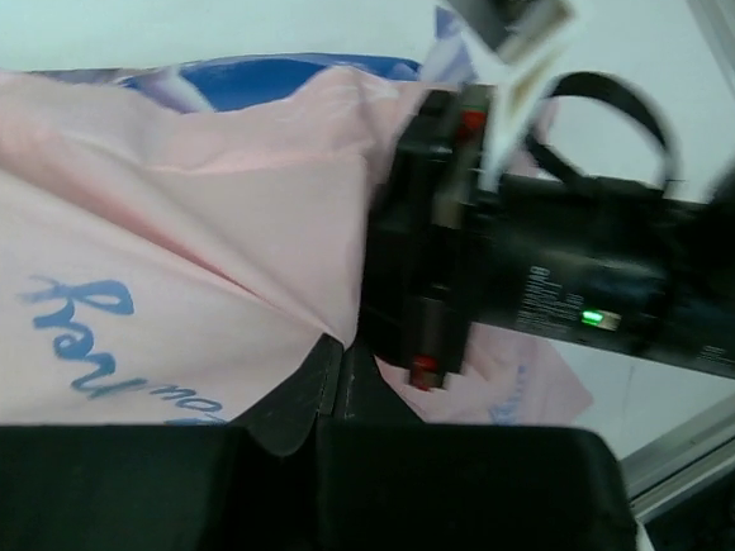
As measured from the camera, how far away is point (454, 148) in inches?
6.11

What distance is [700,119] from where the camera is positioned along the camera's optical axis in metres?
0.486

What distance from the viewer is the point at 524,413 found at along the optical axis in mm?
419

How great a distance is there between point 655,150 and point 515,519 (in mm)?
532

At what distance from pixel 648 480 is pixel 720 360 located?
0.337 metres

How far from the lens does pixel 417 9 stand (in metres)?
0.455

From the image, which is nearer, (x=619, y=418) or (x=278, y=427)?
(x=278, y=427)

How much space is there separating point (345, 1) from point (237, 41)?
4.04 inches

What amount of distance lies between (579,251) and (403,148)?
0.064m

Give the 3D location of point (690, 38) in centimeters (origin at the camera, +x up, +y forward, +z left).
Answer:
(23.6, 49.7, -32.1)

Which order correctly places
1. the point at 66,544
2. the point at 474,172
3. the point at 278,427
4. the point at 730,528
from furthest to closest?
the point at 730,528
the point at 474,172
the point at 278,427
the point at 66,544

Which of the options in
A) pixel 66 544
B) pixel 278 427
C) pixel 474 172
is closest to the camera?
pixel 66 544

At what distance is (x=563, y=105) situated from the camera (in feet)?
1.530

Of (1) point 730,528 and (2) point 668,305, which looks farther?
(1) point 730,528

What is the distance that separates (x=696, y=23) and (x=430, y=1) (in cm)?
27.7

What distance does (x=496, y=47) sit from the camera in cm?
13.8

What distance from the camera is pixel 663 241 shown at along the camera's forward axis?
0.152 m

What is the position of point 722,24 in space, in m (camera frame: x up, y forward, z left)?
(0.255, 0.510, -0.361)

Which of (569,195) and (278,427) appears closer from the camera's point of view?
(278,427)

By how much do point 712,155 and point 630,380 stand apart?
0.238 meters

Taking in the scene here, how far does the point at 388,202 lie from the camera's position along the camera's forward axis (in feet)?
0.561

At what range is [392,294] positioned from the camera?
18.7cm

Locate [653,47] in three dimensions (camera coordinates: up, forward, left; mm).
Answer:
(223, 489, -280)
